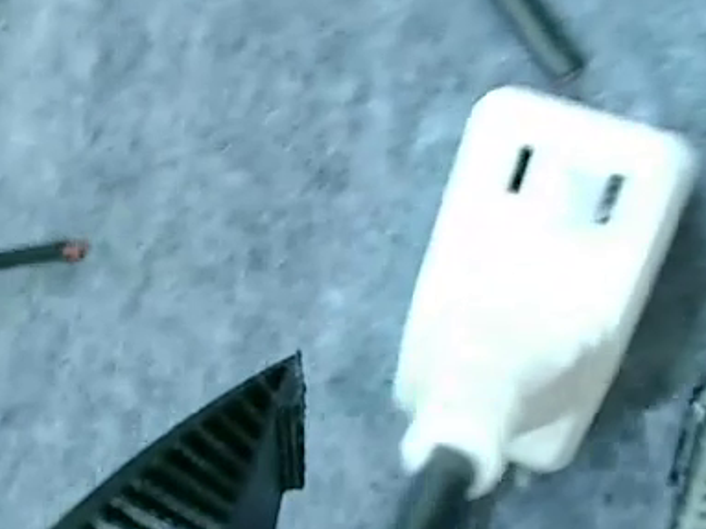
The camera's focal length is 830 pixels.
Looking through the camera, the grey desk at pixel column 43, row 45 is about 150 millimetres away.
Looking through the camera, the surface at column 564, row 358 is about 114 millimetres away.
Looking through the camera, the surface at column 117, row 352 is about 154 millimetres away.
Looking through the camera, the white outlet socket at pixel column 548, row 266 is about 115 millimetres away.
